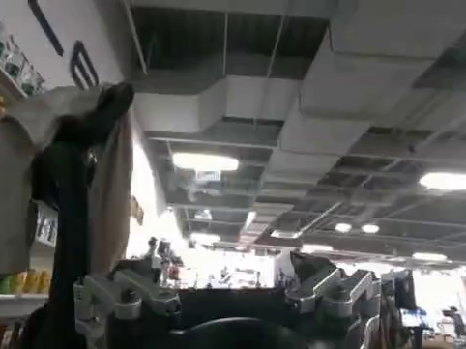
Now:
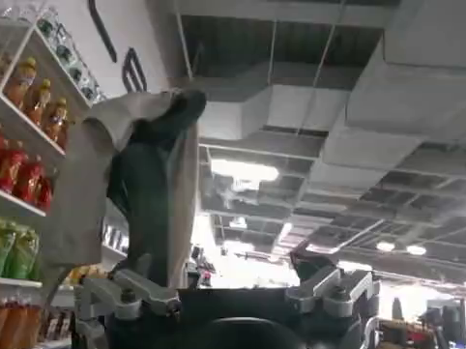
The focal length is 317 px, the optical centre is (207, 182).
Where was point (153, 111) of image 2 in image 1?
[79, 108]
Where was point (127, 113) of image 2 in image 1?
[48, 111]
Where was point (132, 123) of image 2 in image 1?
[56, 121]
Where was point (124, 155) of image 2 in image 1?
[47, 155]
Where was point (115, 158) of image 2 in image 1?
[36, 158]
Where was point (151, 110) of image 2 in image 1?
[77, 107]
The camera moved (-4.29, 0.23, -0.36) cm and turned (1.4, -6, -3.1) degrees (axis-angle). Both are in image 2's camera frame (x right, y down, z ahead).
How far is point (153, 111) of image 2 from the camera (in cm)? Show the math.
In image 1: (79, 108)
Lens distortion: small
With the camera's turn undone = (79, 108) rotated by (-1.4, 6, 3.1) degrees = (120, 113)
Parallax in x = 120 - 153 = -33 px
Pixels from centre = 120 - 207 = -87 px
Depth = (focal length * move right - pixels from centre * move ahead) / parallax = (317 * (-4.29) - (-87) * (-0.36)) / (-33) = (-1359.93 - 31.32) / (-33) = -1391.25 / (-33) = 42.2 cm
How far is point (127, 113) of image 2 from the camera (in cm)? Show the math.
In image 1: (48, 111)
Lens distortion: small
With the camera's turn undone = (48, 111) rotated by (-1.4, 6, 3.1) degrees = (92, 115)
Parallax in x = 92 - 127 = -35 px
Pixels from centre = 92 - 207 = -115 px
Depth = (focal length * move right - pixels from centre * move ahead) / parallax = (317 * (-4.29) - (-115) * (-0.36)) / (-35) = (-1359.93 - 41.4) / (-35) = -1401.33 / (-35) = 40.0 cm
